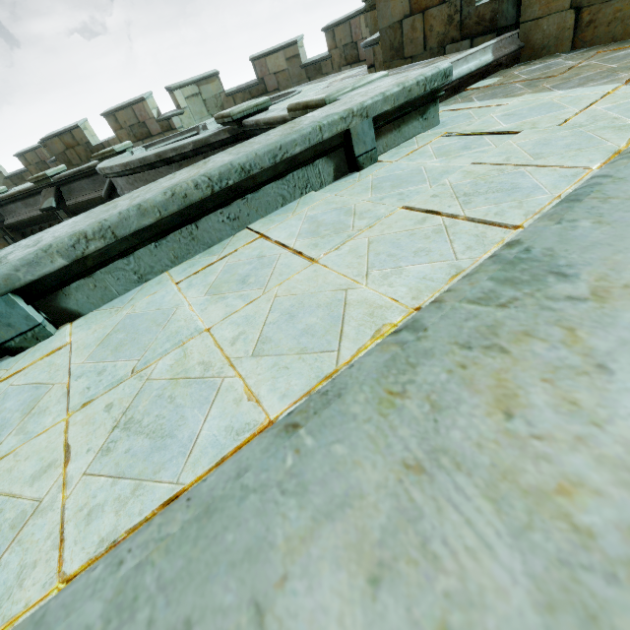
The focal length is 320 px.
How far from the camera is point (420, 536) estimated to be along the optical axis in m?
0.35

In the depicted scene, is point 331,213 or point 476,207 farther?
point 331,213

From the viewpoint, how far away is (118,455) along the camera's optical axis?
134cm

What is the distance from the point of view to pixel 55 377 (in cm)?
198

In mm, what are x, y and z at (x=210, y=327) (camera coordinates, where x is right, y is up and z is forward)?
(-628, -74, 1887)

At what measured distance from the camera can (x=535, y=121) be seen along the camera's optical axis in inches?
114

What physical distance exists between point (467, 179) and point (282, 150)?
1.56 meters

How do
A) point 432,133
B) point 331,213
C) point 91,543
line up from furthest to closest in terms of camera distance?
point 432,133, point 331,213, point 91,543

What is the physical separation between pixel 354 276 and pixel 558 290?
133 centimetres

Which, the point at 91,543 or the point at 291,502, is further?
the point at 91,543

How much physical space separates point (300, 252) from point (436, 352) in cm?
184

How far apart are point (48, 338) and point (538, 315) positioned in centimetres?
304

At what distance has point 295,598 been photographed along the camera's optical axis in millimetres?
337

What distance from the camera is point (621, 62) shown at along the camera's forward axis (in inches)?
141

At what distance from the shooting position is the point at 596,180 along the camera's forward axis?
786mm

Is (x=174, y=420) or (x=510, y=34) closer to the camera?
(x=174, y=420)

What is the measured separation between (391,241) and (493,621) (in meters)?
1.93

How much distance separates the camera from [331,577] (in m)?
0.34

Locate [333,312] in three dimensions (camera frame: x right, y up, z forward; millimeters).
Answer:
(96, 13, 1655)

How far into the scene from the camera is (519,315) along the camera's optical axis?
0.54 m

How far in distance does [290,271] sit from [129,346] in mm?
1119

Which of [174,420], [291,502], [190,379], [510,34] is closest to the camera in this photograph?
[291,502]

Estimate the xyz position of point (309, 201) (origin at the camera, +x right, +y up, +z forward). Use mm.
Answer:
(-52, 1091, 3021)
